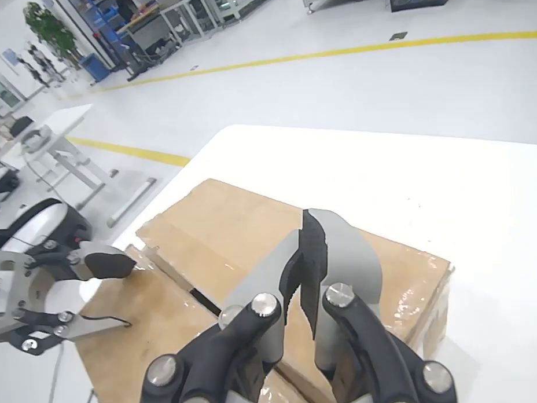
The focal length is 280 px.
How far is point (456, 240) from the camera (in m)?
0.363
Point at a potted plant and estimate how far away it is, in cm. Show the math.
Pixel: (50, 30)
Edge pixels: (25, 7), (80, 58)
Size in pixels = sqrt((80 - 25)**2 + (58 - 7)**2) = 75 px
Real size ~ 118.6 cm
Depth = focal length * real size / size in pixels = 280 * 118.6 / 75 = 442.8 cm
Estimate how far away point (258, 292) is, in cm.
9.2
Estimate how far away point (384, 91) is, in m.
1.657
